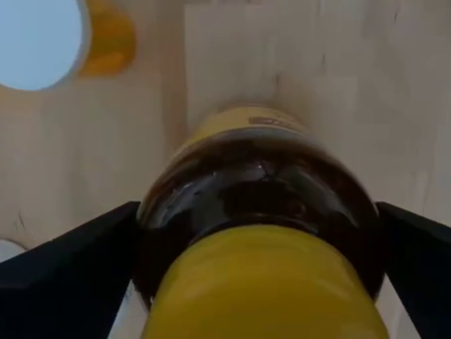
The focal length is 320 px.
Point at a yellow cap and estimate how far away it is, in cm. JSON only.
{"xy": [260, 283], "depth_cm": 5.5}
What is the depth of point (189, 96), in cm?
18.3
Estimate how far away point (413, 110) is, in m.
0.18
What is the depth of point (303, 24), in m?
0.17
